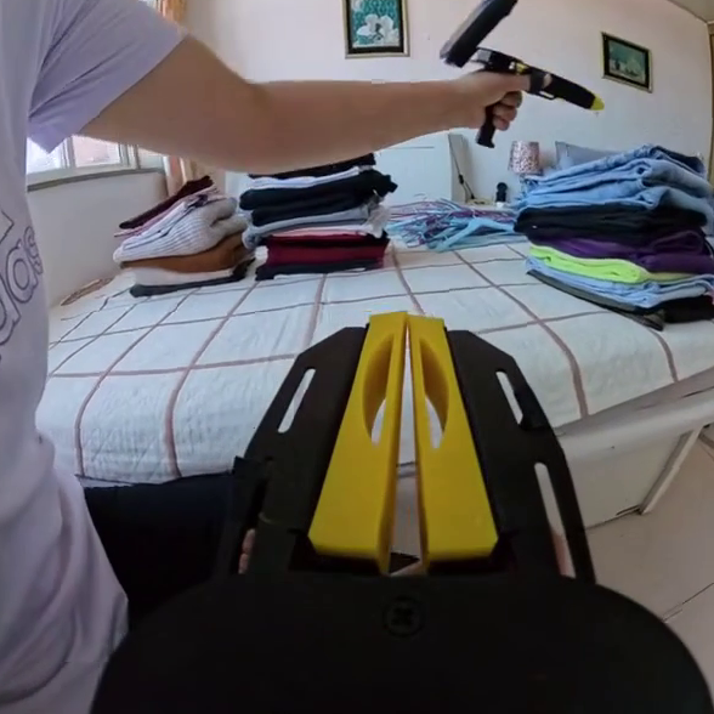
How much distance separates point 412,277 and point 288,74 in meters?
2.27

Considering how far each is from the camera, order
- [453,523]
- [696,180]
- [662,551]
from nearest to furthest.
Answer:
1. [453,523]
2. [696,180]
3. [662,551]

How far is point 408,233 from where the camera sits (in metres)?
1.14

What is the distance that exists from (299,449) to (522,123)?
9.328 feet

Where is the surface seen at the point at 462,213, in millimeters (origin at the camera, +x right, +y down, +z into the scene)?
(380, -545, 1170)

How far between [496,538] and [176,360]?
1.860ft

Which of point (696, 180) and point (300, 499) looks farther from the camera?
point (696, 180)

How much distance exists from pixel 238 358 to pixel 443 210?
1.07m

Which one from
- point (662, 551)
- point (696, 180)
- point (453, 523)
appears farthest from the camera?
point (662, 551)

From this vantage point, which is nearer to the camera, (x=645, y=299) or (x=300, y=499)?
(x=300, y=499)

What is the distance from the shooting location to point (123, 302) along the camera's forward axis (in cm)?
91.9

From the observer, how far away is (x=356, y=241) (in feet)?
2.72

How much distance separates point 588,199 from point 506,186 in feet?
7.14

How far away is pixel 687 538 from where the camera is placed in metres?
0.58

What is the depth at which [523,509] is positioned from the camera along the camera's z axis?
0.195ft

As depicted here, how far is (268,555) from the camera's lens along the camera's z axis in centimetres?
6.0

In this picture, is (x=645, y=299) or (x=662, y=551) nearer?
(x=645, y=299)

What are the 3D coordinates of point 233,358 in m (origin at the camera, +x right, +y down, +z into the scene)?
(-0.185, 0.002, 0.498)

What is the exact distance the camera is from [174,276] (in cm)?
89.3

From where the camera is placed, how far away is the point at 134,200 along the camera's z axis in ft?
5.43

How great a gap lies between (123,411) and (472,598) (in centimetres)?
53.2

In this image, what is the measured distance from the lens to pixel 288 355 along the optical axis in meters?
0.49

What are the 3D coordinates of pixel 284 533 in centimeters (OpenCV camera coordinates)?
(-1.6, 3.5, 6.3)
